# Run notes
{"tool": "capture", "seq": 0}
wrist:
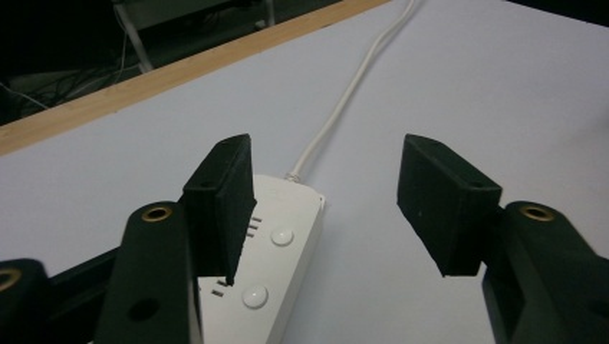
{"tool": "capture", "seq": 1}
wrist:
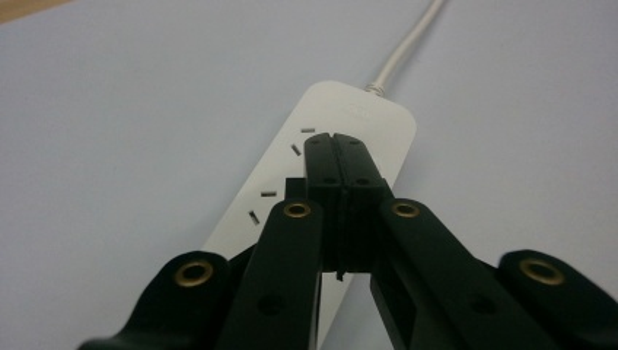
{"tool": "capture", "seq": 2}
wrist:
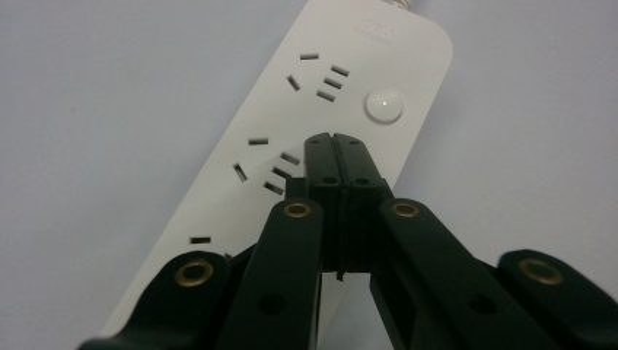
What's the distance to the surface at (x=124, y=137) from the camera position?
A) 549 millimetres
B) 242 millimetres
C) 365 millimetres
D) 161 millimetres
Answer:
D
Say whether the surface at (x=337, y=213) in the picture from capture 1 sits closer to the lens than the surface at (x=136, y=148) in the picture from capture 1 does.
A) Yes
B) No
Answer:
A
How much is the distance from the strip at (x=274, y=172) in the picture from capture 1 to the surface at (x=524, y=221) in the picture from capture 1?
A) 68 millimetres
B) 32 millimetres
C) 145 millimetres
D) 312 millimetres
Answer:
C
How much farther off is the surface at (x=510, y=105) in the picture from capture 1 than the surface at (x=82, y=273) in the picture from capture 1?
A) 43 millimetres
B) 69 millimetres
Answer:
A
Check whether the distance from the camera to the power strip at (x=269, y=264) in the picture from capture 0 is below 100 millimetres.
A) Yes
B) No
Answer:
B
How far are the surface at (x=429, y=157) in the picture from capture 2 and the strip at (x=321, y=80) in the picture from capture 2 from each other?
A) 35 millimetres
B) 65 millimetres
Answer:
B
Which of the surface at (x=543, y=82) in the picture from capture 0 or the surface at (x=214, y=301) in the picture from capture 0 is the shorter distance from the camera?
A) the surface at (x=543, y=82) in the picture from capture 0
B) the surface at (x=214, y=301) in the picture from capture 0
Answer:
B
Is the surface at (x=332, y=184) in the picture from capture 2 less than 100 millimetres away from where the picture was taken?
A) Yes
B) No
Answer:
A
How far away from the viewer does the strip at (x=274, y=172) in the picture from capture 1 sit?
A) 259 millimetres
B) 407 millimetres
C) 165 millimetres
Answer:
C
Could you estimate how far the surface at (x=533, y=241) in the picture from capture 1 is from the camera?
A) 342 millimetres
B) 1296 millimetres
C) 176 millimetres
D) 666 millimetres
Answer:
C
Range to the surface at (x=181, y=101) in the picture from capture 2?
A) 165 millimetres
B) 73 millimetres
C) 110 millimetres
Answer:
A
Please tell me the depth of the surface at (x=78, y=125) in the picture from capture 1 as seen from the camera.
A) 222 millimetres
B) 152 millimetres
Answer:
A
